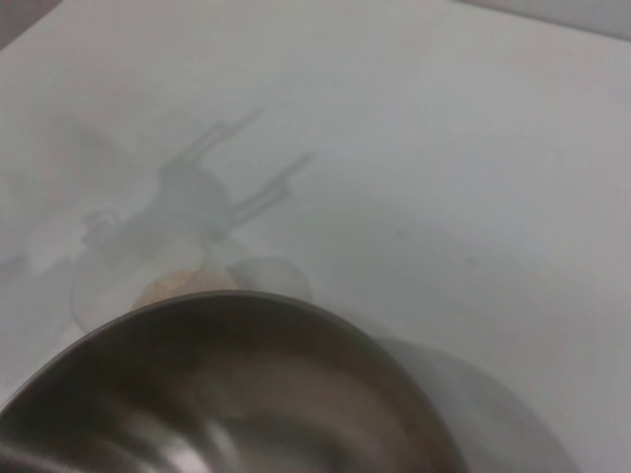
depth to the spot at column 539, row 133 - 34.2 centimeters
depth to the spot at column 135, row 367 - 27.2 centimeters
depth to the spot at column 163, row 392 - 28.0 centimeters
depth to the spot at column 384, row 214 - 33.9 centimeters
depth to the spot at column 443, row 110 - 37.1 centimeters
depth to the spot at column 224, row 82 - 44.2 centimeters
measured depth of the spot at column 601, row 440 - 24.9 centimeters
